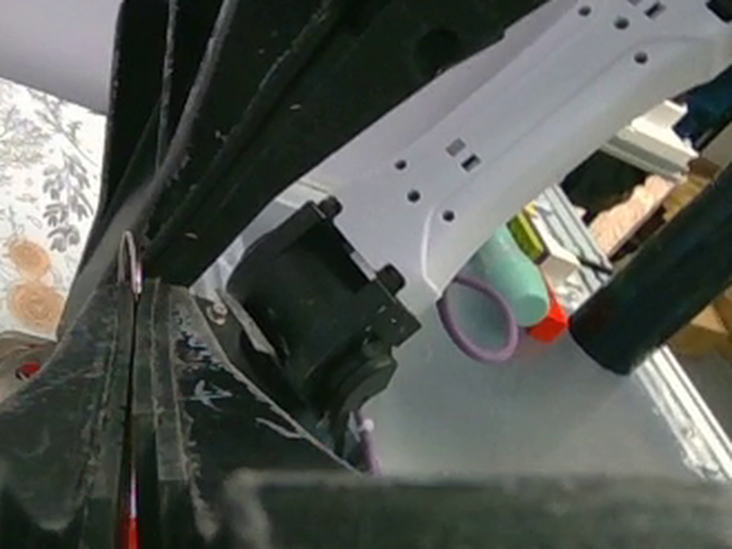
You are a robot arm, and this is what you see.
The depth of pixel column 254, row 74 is 15 cm.
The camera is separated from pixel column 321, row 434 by 49 cm.
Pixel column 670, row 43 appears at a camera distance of 45 cm.
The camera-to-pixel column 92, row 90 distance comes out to 74 cm.
